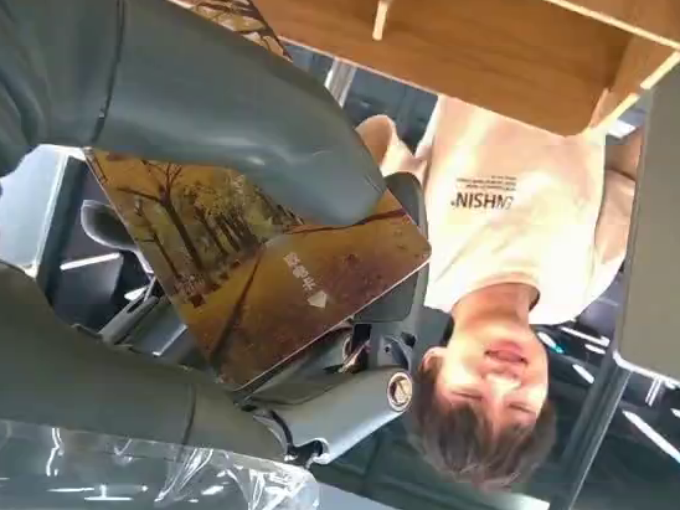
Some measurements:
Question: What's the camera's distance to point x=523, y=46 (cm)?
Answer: ~23.2 cm

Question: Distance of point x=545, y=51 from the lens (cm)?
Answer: ~23.1 cm

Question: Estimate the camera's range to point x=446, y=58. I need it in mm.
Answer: ~234 mm

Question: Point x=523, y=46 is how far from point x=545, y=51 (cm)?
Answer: ~1.0 cm

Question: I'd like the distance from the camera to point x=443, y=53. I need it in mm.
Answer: ~234 mm

